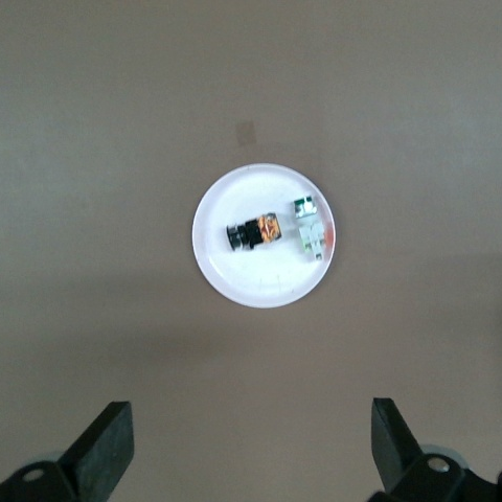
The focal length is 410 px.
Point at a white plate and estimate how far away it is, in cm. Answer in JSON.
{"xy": [269, 276], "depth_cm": 54.6}
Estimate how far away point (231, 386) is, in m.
0.567
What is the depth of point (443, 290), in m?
0.547
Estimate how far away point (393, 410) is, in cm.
13.7
